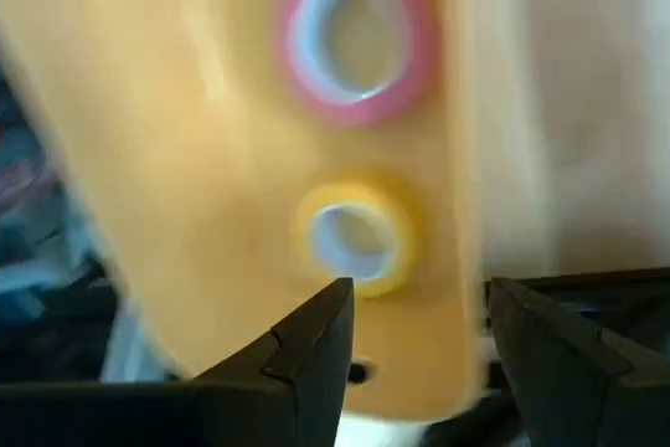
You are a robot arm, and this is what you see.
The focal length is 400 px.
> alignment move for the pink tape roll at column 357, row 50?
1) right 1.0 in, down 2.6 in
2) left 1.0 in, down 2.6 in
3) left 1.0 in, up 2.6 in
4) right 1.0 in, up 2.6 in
3
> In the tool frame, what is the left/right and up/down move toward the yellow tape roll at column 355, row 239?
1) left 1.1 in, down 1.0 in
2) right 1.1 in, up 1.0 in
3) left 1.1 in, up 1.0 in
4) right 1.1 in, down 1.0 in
1
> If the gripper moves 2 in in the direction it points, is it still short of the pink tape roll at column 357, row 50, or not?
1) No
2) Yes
2
